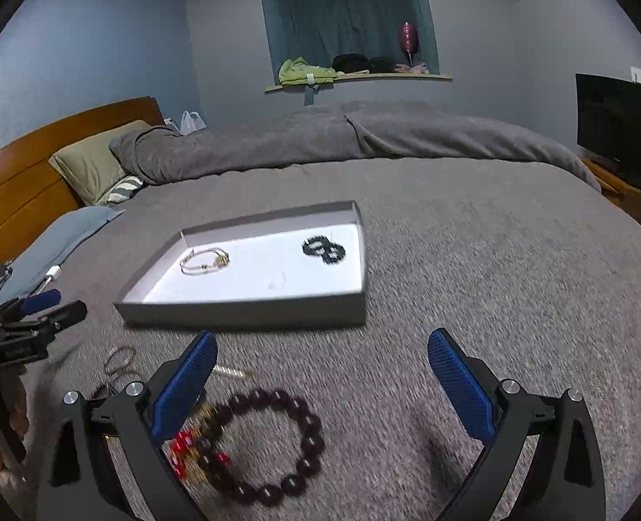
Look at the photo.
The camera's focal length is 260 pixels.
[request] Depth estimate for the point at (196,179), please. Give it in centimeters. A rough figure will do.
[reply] I'd estimate 85 centimeters.
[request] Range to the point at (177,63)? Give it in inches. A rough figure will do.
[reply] The depth is 61 inches.
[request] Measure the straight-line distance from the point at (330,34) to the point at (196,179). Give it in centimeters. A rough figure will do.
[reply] ~242 centimeters
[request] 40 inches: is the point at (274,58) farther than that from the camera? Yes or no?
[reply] Yes
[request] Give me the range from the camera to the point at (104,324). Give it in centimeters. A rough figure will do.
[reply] It's 26 centimeters away.
